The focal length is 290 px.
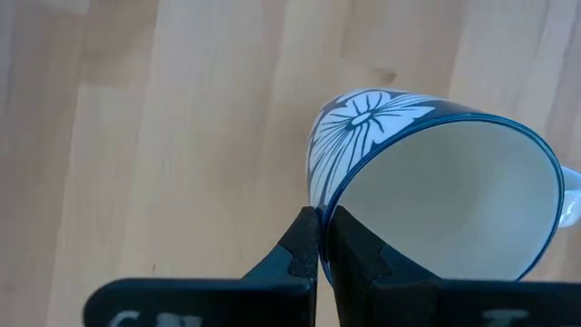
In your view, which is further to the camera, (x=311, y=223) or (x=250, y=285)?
(x=311, y=223)

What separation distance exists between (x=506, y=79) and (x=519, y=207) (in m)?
0.17

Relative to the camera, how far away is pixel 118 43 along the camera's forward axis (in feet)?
0.71

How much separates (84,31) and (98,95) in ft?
0.16

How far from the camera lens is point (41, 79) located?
0.21m

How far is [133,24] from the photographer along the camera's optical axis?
0.715ft

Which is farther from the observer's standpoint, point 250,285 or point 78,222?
point 78,222

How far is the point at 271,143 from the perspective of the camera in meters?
0.23

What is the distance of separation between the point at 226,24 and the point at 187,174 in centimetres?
12.0

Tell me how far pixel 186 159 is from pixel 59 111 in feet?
0.33

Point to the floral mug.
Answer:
(436,190)

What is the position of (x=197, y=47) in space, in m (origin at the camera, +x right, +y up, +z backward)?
(-0.073, 0.091, -0.223)

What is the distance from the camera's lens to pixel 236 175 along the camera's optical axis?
0.23m

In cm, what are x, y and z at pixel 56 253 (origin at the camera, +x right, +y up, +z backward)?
(-18.4, -6.8, -22.6)

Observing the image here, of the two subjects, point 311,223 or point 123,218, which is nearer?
point 311,223

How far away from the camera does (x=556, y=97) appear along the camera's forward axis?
0.25 metres

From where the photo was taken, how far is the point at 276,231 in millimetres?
241

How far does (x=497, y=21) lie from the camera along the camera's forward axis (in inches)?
9.55
